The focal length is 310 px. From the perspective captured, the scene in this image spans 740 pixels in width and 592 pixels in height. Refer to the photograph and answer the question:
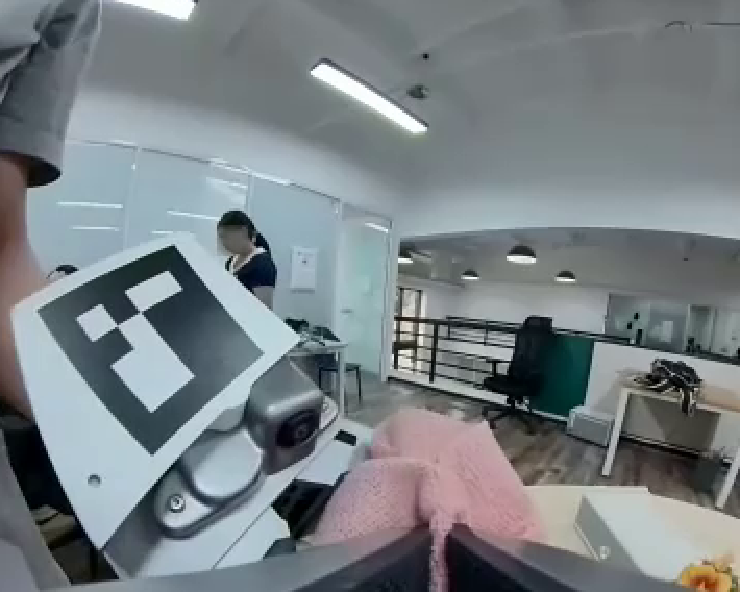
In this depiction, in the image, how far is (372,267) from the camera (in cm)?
450.8

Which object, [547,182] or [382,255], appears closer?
[547,182]

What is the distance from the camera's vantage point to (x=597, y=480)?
1.593 metres

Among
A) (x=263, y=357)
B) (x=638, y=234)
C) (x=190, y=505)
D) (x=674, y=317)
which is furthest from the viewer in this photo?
(x=674, y=317)

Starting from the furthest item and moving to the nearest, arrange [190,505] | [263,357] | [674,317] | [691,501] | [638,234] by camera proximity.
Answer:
[674,317]
[638,234]
[691,501]
[263,357]
[190,505]

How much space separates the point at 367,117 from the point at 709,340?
5.106 metres

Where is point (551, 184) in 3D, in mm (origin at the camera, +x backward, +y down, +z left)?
(-3135, -1328, -1913)

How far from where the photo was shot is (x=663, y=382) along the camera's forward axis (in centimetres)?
146.2

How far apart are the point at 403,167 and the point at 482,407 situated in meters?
3.531

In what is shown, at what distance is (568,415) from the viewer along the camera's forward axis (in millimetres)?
2640

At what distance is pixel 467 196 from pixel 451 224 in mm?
404

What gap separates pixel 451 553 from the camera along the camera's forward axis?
3.13 inches

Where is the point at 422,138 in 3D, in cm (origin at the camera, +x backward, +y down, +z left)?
(-421.8, -215.5, -62.6)

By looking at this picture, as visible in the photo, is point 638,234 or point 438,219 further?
point 438,219

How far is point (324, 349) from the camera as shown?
2766 millimetres

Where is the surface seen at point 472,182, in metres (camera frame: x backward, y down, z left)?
(-3.880, -1.480, -1.227)

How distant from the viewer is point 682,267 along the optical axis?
2.870m

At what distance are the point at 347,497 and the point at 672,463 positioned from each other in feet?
10.811

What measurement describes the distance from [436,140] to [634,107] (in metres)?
2.454

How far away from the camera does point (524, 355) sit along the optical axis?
117.87 inches

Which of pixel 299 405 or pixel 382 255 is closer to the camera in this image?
pixel 299 405

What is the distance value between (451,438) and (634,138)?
153.92 inches

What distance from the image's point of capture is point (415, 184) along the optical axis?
14.924ft
